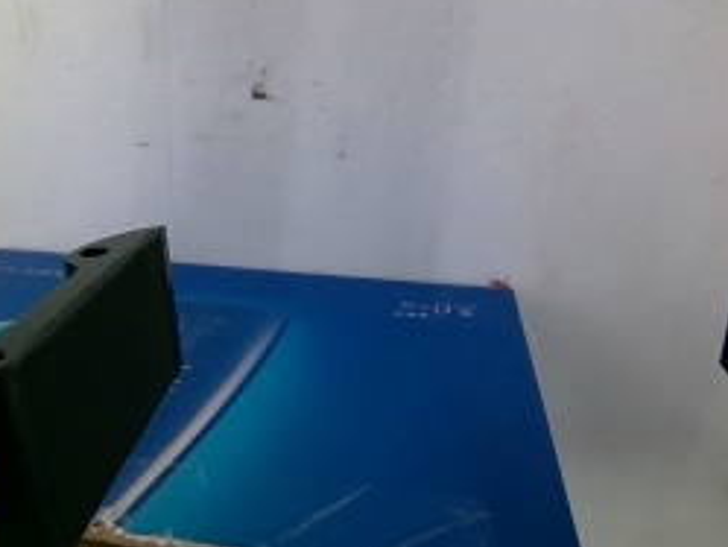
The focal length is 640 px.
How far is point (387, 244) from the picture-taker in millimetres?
289

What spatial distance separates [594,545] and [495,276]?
0.167 meters

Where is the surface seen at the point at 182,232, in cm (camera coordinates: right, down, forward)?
(-8.3, -1.9, 29.7)

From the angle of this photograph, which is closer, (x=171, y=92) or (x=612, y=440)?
(x=171, y=92)

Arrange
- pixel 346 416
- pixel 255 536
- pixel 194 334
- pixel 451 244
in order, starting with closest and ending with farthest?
pixel 255 536 → pixel 346 416 → pixel 194 334 → pixel 451 244

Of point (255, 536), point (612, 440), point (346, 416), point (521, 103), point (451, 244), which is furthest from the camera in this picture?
point (612, 440)

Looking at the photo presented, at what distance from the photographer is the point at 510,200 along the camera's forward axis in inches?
10.87

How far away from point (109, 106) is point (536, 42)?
0.184 meters

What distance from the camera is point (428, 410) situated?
19.8 centimetres

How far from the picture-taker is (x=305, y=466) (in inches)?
6.78

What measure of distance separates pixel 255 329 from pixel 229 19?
5.03 inches

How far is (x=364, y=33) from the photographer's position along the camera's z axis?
0.842 ft

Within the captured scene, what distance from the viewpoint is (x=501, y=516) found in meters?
0.157

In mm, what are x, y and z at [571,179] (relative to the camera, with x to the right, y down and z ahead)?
(90, -41, 270)

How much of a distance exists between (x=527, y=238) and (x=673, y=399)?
0.112 meters

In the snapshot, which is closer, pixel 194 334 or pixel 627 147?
pixel 194 334

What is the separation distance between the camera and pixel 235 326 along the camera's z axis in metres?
0.245

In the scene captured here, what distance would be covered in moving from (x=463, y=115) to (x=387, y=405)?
130 mm

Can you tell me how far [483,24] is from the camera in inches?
9.86

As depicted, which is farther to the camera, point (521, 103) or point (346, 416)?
point (521, 103)

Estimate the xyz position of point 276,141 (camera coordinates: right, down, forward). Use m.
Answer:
(-0.038, -0.058, 0.277)

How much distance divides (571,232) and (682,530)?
18.1 centimetres

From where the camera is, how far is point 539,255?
0.284 metres
